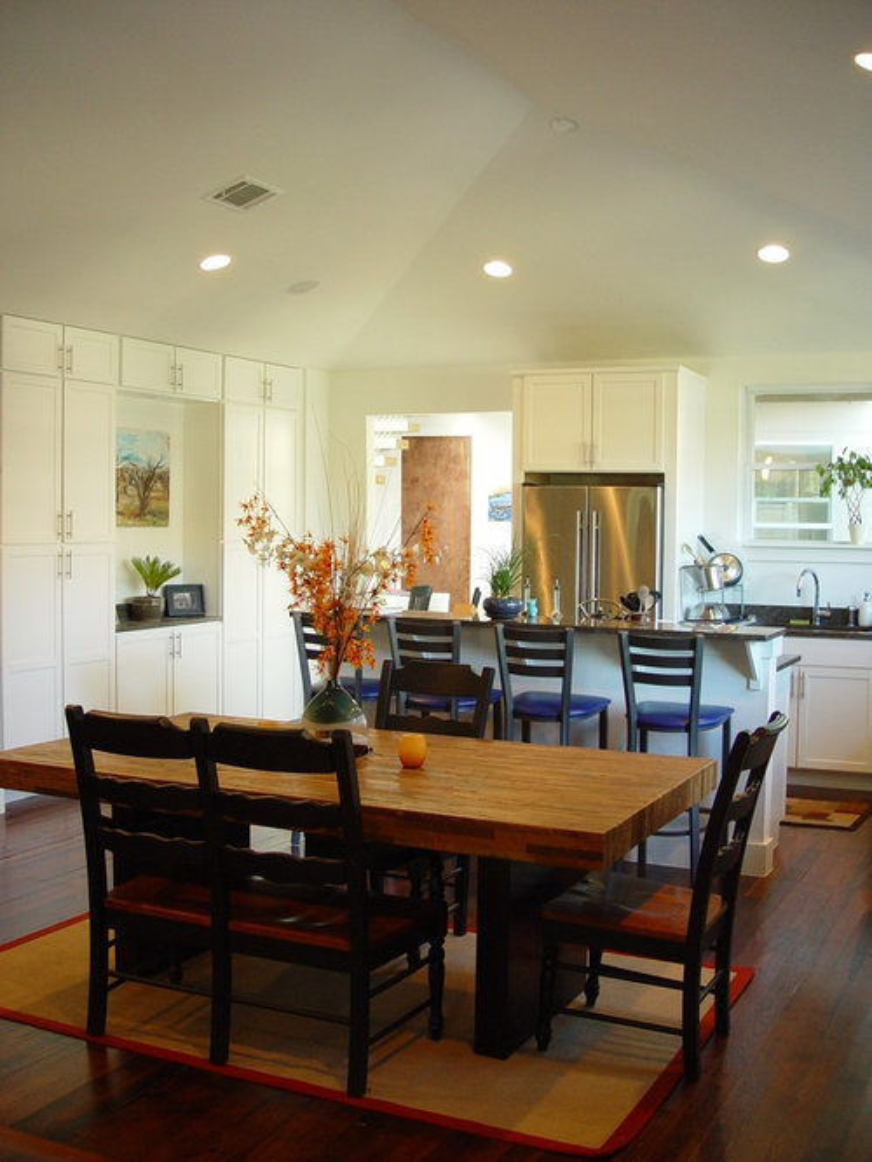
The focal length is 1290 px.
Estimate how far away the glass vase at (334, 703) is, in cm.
400.4
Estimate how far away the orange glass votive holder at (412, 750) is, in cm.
375.4
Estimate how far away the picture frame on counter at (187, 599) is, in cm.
805.5
